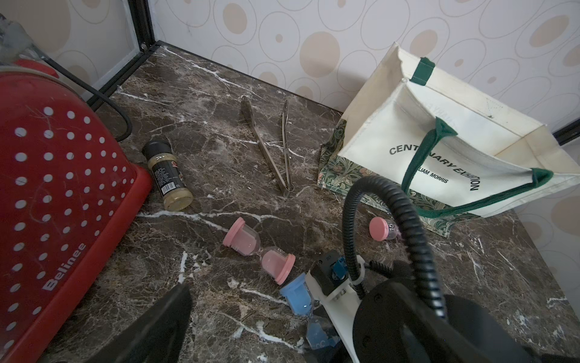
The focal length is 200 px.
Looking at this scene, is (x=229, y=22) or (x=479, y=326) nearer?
(x=479, y=326)

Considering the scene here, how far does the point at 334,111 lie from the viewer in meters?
0.596

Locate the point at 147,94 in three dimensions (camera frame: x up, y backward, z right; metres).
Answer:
(0.163, -0.410, -0.281)

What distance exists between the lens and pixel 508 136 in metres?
0.389

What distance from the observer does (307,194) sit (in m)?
0.410

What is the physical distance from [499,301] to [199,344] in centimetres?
58.7

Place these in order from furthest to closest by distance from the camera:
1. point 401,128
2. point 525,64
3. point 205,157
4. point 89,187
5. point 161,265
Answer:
point 525,64 → point 205,157 → point 401,128 → point 161,265 → point 89,187

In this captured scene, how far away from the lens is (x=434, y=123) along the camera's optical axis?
26.0 centimetres

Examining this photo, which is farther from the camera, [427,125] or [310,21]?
[310,21]

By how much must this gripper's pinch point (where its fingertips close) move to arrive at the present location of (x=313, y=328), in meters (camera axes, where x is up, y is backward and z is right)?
(-0.137, -0.179, 0.034)

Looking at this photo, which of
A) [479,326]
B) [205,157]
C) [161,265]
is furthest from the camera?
[205,157]

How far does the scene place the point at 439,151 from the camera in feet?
1.004

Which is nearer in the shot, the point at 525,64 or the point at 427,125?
the point at 427,125

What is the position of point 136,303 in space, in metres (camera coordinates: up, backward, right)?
(-0.138, -0.244, -0.182)

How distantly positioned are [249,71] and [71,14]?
1.155ft

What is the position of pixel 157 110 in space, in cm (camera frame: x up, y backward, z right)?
(12.8, -39.7, -25.4)

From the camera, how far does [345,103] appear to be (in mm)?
627

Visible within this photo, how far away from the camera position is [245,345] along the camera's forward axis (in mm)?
257

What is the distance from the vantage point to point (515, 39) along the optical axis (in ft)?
1.534

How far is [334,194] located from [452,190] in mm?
214

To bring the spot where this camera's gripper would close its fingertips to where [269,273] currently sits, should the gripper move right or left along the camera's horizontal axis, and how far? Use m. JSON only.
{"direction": "left", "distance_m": 0.026}

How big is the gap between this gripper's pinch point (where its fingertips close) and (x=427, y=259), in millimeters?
61

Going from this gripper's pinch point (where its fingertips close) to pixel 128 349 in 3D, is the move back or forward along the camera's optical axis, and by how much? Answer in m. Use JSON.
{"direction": "back", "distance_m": 0.035}

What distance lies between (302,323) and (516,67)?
0.751m

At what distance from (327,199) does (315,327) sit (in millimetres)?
213

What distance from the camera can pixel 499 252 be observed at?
512 millimetres

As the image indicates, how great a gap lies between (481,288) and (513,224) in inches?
12.51
